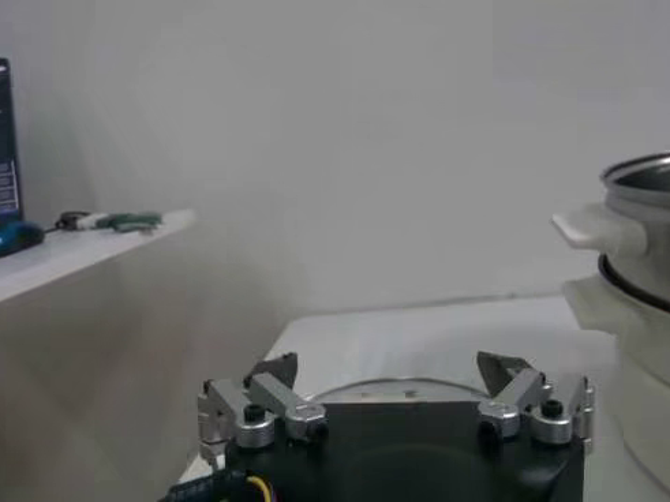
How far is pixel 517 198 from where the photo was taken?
0.64 m

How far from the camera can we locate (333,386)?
1.722 ft

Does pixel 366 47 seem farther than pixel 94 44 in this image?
No

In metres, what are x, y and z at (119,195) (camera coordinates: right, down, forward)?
(-0.361, -0.093, 0.779)

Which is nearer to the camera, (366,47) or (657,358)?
(657,358)

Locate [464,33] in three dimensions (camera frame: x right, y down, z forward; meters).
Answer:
(0.177, -0.296, 0.599)

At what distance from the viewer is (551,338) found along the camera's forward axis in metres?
0.54

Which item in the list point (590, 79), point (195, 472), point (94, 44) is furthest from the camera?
point (94, 44)

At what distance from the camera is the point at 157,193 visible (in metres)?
0.76

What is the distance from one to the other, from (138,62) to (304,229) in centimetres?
36.3

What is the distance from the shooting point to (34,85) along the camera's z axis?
0.76m

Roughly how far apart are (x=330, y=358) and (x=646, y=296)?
0.40m

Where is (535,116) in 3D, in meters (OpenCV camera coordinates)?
(0.280, -0.187, 0.607)

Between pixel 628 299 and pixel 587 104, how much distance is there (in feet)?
1.34

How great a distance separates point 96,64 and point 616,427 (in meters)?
0.84

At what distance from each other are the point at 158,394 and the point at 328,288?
1.343 feet

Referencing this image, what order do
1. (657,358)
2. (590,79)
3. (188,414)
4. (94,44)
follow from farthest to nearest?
(188,414) > (94,44) > (590,79) > (657,358)

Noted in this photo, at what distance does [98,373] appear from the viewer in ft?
2.92

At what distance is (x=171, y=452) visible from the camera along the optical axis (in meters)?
0.91

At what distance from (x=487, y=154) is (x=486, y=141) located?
19mm

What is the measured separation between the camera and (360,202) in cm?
69.3

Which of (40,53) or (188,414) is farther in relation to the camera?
(188,414)

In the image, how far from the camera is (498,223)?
25.84 inches
